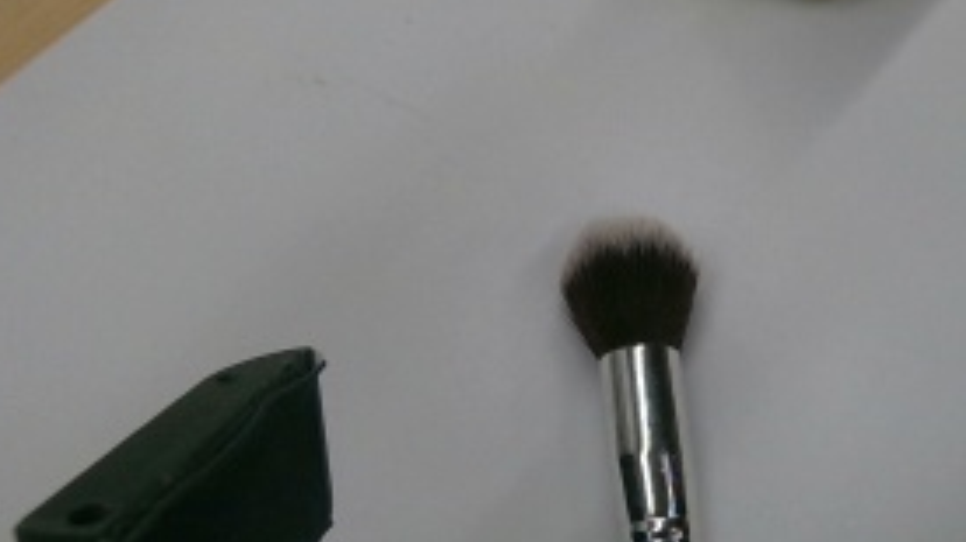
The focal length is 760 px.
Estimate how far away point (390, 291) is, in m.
0.217
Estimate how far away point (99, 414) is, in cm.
21.1
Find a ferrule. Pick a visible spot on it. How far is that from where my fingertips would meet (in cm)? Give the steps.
Where the fingertips would meet: pixel (657, 383), depth ≈ 11.4 cm
Ferrule: pixel (638, 375), depth ≈ 17.7 cm
Forward = object depth - fingertip depth = 17.7 - 11.4 = 6.3 cm
Right of the fingertips ≈ 0.1 cm
Down from the fingertips ≈ 0.3 cm
Distance = sqrt(forward^2 + right^2 + down^2) = sqrt(6.3^2 + 0.1^2 + 0.3^2) = 6.3 cm
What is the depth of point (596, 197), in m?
0.222
